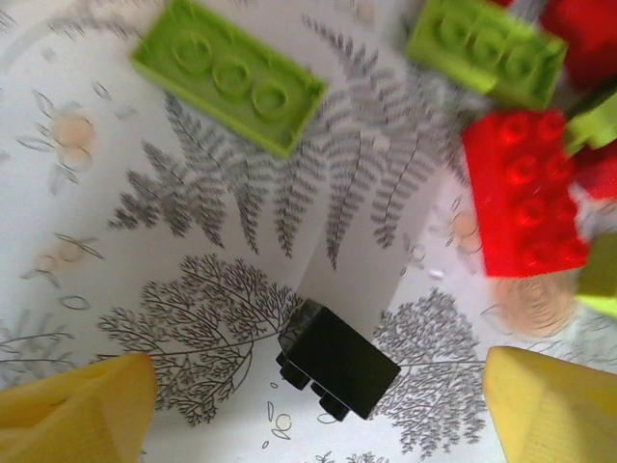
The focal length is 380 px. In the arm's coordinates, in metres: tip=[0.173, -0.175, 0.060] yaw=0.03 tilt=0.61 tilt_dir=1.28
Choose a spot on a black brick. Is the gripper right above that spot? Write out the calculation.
Black brick: at (337, 359)
Going straight down, the gripper lands at: (305, 355)
Error right in the image: about 0.010 m
Error up in the image: about -0.002 m
Image right, in the arm's axes = (cos(yaw), sin(yaw)) = (cos(0.03), sin(0.03)) = (1.000, 0.030)
Image up, in the arm's axes = (-sin(yaw), cos(yaw)) = (-0.030, 1.000)
Move = error right * image right + error up * image up = 0.010 * (1.000, 0.030) + (-0.002) * (-0.030, 1.000) = (0.010, -0.002) m
New position = tip + move = (0.173, -0.175) + (0.010, -0.002) = (0.183, -0.177) m
Length of the move = sqrt(0.010^2 + (-0.002)^2) = 0.010 m
Lined up (within 0.02 m)? 0.010 < 0.02, so yes
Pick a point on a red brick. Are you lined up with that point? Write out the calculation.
Red brick: at (525, 193)
Going straight down, the gripper lands at: (305, 355)
Error right in the image: about 0.086 m
Error up in the image: about 0.052 m
Image right, in the arm's axes = (cos(yaw), sin(yaw)) = (cos(0.03), sin(0.03)) = (1.000, 0.030)
Image up, in the arm's axes = (-sin(yaw), cos(yaw)) = (-0.030, 1.000)
Move = error right * image right + error up * image up = 0.086 * (1.000, 0.030) + 0.052 * (-0.030, 1.000) = (0.084, 0.055) m
New position = tip + move = (0.173, -0.175) + (0.084, 0.055) = (0.257, -0.120) m
Length of the move = sqrt(0.084^2 + 0.055^2) = 0.100 m
Lined up (within 0.02 m)? 0.100 >= 0.02, so no
